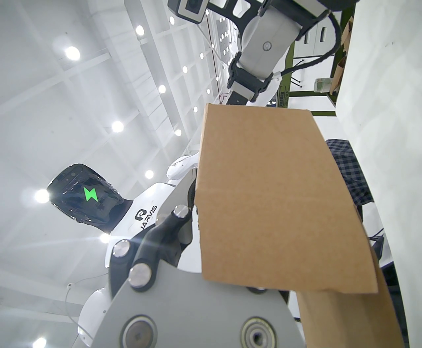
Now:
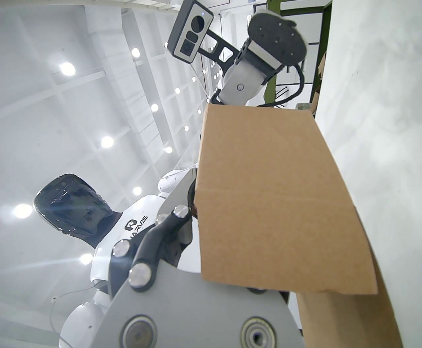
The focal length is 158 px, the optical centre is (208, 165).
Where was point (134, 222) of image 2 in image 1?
[144, 212]
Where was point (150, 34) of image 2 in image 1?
[153, 9]
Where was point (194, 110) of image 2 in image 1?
[202, 90]
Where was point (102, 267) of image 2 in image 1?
hidden
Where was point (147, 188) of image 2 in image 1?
[158, 172]
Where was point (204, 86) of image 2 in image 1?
[213, 62]
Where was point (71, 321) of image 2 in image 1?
[88, 306]
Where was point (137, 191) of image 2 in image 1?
[149, 174]
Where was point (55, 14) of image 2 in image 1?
out of view
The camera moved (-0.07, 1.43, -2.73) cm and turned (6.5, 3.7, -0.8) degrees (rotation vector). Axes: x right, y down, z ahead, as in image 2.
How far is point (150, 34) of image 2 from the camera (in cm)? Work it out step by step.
Same point in image 1: (153, 9)
Lens distortion: too large to triangulate
Estimated depth: about 429.2 cm
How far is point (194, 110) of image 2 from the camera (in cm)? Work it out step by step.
Same point in image 1: (202, 90)
Lens distortion: small
With the camera's turn undone = (202, 90) rotated by (-6.5, -3.7, 0.8) degrees = (193, 111)
Disparity in x = 193 - 194 = -1 px, too small to triangulate
Estimated depth: about 642.8 cm
